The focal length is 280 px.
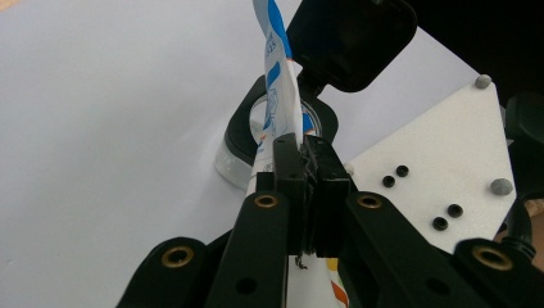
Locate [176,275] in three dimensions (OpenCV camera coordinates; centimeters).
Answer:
(-1.9, 2.4, 5.5)

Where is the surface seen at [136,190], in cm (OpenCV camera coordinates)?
(-11.4, 3.1, 23.3)

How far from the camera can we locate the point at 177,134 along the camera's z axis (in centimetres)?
26.1

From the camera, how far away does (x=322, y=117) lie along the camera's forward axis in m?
0.22

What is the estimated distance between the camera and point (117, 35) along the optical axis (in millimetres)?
277

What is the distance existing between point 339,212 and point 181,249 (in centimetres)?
4.7

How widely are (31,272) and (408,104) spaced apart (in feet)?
1.38

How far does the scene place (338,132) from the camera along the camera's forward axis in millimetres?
317

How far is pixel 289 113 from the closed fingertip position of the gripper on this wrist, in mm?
29

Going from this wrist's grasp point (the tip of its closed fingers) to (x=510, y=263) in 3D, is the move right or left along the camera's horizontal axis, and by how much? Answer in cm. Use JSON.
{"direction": "right", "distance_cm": 4.0}

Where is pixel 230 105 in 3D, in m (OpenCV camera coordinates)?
(-0.043, -0.050, 0.288)

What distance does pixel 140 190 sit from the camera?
234 mm

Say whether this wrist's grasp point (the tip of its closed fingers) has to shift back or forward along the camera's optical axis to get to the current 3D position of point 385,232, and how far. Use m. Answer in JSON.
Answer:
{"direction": "back", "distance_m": 0.047}

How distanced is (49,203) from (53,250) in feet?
0.12

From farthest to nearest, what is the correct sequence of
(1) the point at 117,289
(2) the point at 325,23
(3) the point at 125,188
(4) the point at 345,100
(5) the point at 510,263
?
1. (4) the point at 345,100
2. (3) the point at 125,188
3. (1) the point at 117,289
4. (2) the point at 325,23
5. (5) the point at 510,263

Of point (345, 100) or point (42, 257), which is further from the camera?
point (345, 100)

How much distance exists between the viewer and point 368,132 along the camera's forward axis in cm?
33.1

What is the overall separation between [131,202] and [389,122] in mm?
299

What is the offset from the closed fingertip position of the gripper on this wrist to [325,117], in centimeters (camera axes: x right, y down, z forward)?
(3.2, -3.1, 10.6)

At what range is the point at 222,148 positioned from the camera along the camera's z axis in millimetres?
229

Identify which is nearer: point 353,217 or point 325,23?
point 353,217

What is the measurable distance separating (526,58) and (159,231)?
677 millimetres

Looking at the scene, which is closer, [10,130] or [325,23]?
[325,23]

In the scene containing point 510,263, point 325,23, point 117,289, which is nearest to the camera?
point 510,263

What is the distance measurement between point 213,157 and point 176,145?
35 mm

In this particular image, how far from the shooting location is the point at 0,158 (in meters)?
0.21

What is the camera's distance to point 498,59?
532mm
